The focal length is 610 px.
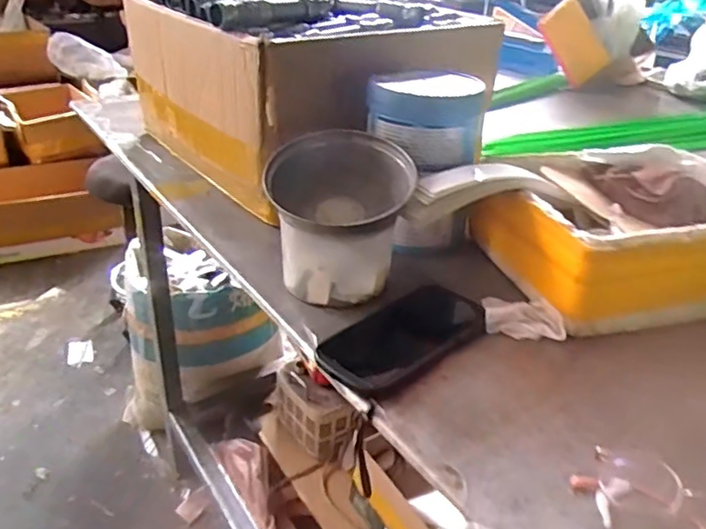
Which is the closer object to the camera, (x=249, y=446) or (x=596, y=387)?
(x=596, y=387)

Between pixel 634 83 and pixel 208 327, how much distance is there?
3.700ft

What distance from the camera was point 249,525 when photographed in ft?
3.50

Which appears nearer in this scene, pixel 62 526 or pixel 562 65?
pixel 62 526

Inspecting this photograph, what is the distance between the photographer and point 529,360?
0.53 m

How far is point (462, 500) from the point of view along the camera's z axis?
1.340ft

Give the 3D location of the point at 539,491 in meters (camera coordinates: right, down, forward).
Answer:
(0.126, 0.153, 0.416)

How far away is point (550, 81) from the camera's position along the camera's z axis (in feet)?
4.66

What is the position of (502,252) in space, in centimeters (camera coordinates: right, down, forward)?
(15.9, -1.3, 64.4)

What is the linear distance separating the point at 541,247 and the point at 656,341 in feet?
0.44

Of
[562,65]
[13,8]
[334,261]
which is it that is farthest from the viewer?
[13,8]

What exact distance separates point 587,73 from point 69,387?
1454 millimetres

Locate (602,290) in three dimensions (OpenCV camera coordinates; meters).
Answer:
(0.219, 0.023, 0.532)

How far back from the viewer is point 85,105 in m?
1.12

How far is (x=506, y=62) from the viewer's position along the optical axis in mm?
1472

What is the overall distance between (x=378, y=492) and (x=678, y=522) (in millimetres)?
748

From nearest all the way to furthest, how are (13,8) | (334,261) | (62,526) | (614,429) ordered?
(614,429) < (334,261) < (62,526) < (13,8)

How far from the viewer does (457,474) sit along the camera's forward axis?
425 millimetres

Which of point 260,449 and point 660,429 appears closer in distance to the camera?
point 660,429

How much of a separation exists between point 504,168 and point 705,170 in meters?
0.25

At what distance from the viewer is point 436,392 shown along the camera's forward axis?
499 mm

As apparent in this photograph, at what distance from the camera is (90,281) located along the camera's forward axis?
193.2cm

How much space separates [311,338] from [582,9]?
3.718ft
